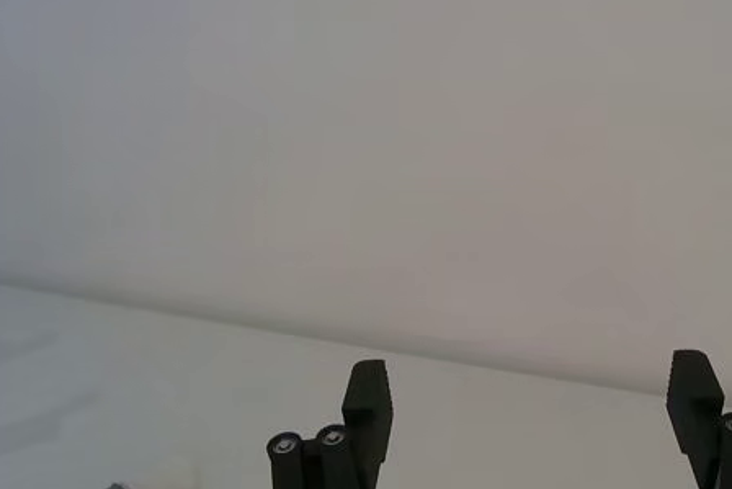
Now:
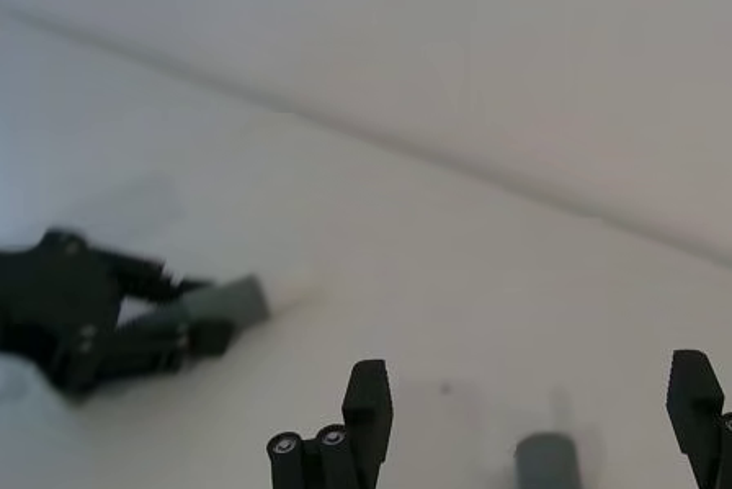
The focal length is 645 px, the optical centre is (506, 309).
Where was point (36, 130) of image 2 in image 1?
out of view
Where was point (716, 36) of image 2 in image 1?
[579, 149]
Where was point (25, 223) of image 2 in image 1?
out of view
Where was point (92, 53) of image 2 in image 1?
out of view
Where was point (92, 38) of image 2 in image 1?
out of view
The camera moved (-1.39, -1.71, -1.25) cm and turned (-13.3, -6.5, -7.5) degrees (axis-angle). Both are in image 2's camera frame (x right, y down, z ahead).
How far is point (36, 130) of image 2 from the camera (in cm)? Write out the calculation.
Same point in image 1: out of view, so can't triangulate
Depth by eye ~ 47.0 cm
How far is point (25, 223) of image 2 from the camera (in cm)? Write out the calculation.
Same point in image 1: out of view, so can't triangulate
Depth by eye ~ 40.2 cm
